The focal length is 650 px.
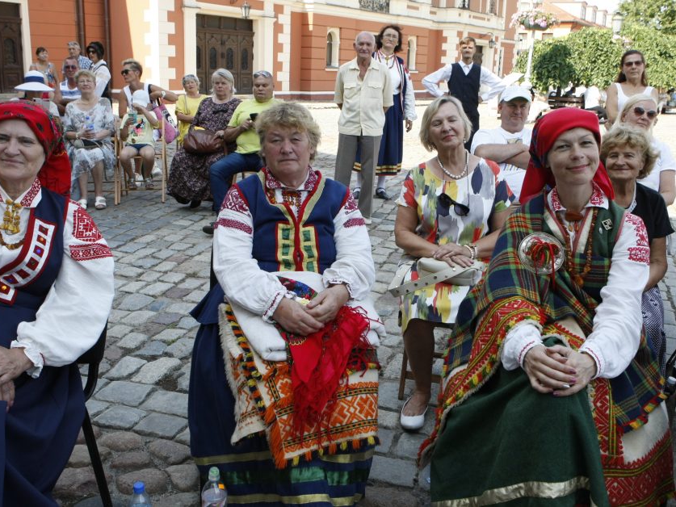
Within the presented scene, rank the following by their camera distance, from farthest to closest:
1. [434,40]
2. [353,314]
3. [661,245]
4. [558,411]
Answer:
[434,40] > [661,245] > [353,314] > [558,411]

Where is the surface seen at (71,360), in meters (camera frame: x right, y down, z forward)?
(-0.98, 0.40, 2.39)

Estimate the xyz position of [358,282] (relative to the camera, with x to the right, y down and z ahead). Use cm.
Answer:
(9, 13, 288)

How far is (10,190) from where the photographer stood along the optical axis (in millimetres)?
2521

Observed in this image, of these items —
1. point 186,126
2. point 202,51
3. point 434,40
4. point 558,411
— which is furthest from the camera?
point 434,40

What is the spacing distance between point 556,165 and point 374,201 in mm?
5994

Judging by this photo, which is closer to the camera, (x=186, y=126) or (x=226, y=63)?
(x=186, y=126)

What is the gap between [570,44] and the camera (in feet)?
72.1

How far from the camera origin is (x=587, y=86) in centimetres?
2271

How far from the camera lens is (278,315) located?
8.73 feet

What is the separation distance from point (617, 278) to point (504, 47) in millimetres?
40900

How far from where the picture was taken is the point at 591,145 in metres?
2.59

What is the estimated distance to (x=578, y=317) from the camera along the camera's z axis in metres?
2.62

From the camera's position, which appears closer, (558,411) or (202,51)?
(558,411)

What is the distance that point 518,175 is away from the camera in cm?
459

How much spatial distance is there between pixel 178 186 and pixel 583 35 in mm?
18694

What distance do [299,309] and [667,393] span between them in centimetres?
164

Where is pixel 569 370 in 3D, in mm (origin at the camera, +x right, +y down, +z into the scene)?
(793, 399, 2226)

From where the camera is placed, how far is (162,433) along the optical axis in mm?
3201

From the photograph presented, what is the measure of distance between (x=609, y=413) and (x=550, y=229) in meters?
0.77

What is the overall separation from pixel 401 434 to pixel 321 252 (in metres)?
1.05

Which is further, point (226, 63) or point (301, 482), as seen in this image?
point (226, 63)

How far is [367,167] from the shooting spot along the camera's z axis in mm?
7554
